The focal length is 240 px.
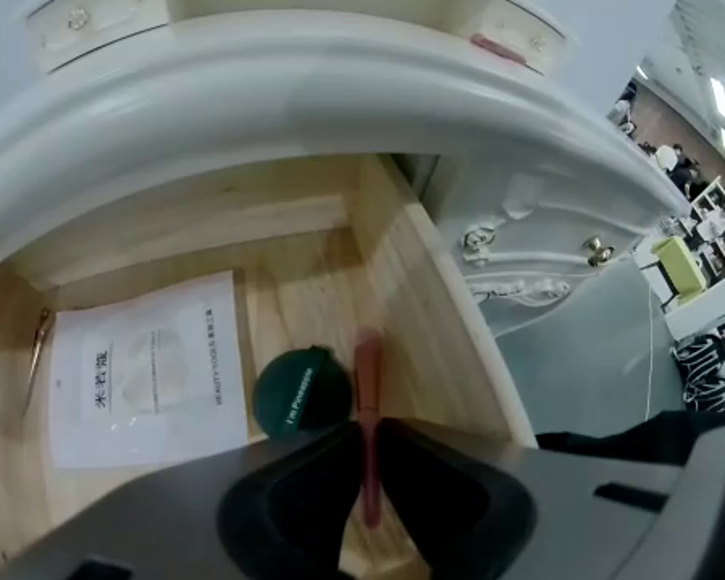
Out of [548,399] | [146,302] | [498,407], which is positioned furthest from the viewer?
[548,399]

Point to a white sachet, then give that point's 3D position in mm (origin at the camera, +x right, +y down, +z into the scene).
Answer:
(142, 370), at (-136, 49, 117)

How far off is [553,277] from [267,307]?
0.311 meters

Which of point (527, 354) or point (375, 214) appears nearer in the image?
point (375, 214)

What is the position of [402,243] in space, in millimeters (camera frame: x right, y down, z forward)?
(19, -22, 113)

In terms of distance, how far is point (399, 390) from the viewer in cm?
13.9

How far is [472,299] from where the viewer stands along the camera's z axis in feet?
0.278

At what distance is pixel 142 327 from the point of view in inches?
5.06

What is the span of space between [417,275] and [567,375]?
1.245 m

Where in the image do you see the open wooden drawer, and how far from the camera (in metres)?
[323, 256], 0.179 metres

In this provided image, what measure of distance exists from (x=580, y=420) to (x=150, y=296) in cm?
140.4

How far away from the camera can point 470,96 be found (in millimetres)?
57

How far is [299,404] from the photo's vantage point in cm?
11.4

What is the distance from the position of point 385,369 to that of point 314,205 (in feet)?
0.399

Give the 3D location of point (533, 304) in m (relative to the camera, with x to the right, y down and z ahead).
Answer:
(0.250, 0.019, 0.312)

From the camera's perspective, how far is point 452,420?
0.092m

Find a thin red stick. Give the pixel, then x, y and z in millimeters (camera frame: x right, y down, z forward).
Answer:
(367, 370), at (3, 47, 138)

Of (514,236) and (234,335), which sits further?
(514,236)

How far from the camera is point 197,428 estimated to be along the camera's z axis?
0.353 feet

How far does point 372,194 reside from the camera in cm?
13.8
